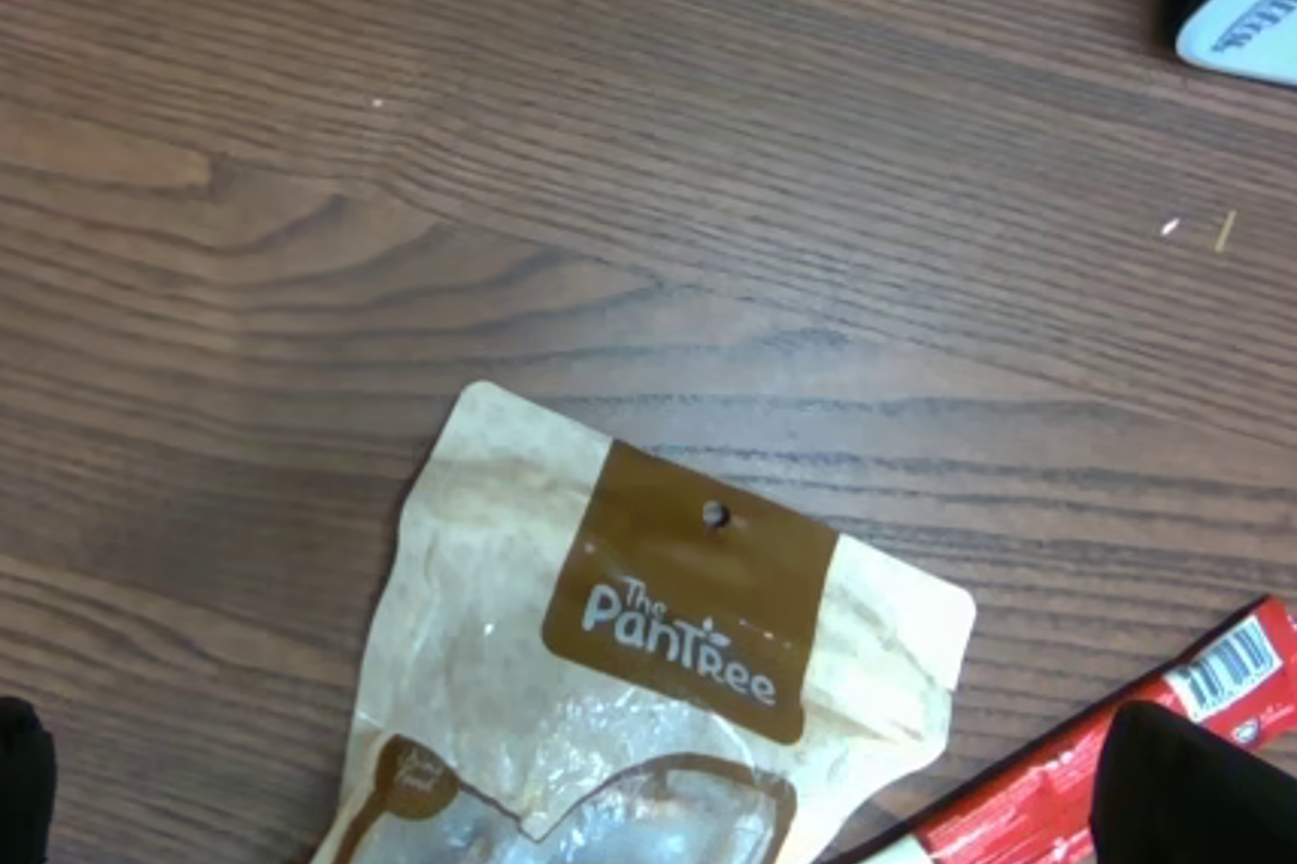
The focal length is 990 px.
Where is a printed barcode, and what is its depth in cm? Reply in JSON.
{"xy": [1234, 665], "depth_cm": 27.4}
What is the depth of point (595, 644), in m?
0.243
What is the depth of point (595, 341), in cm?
28.2
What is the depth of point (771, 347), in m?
0.283
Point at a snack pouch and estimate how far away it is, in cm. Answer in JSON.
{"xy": [662, 665], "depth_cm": 24.3}
